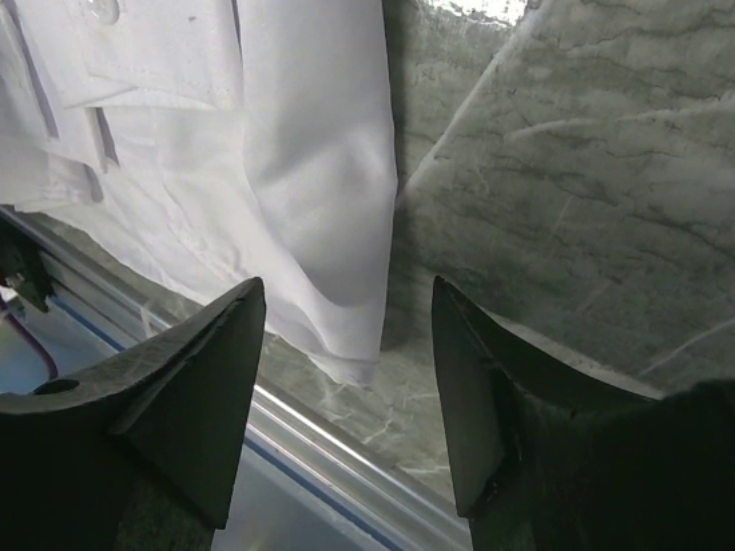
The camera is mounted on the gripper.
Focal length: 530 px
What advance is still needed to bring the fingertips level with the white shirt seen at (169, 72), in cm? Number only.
5.3
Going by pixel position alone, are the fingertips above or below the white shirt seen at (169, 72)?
below
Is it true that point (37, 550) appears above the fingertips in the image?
no
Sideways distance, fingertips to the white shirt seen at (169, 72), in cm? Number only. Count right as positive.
-5.3
